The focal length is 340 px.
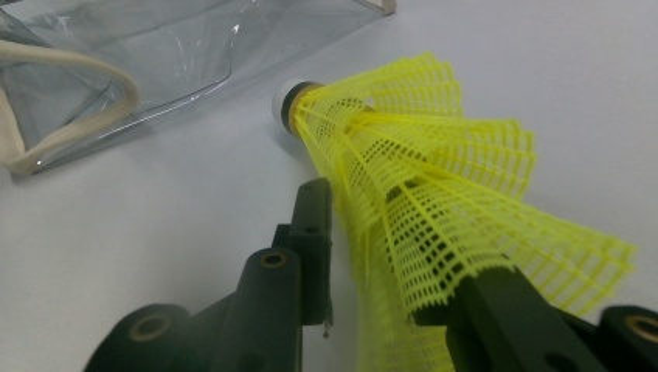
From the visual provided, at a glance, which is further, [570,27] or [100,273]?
[570,27]

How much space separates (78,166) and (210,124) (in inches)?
2.64

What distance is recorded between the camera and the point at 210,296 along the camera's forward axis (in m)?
0.12

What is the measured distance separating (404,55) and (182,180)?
0.478 ft

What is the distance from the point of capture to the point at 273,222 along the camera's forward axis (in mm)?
137

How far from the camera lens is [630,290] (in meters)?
0.09

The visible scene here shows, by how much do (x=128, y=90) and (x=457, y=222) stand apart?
16.6 cm

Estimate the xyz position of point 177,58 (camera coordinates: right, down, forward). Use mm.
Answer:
(-100, -85, 223)

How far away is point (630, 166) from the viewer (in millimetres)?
140

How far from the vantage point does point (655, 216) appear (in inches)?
4.92

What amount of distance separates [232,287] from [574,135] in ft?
0.53

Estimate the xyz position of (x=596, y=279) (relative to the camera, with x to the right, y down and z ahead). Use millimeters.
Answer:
(72, 25, 90)

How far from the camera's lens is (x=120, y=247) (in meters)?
0.14

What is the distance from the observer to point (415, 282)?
7.2 centimetres

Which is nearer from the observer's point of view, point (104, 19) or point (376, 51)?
point (376, 51)

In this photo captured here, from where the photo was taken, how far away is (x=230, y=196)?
5.81 inches

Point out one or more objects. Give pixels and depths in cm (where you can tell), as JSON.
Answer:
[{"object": "mesh skirt", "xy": [433, 169]}, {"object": "bag", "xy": [155, 39], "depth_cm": 24.3}]
